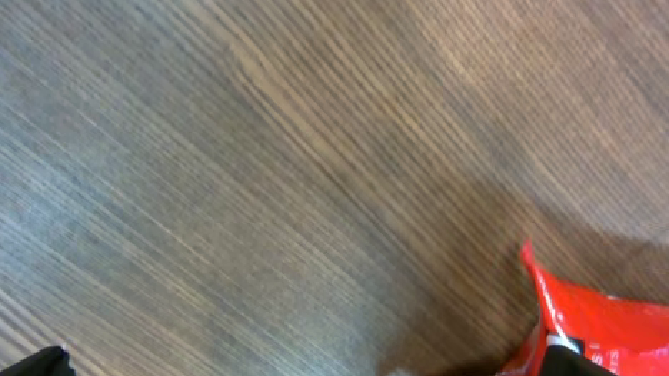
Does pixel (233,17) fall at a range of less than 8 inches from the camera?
yes
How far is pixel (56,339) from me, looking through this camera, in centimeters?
roughly 17.9 centimeters
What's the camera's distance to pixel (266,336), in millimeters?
roughly 185 millimeters
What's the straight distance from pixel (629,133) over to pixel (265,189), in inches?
roughly 5.3 inches
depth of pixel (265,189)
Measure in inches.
roughly 6.6 inches
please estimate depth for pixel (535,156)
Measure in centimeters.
roughly 17.4 centimeters
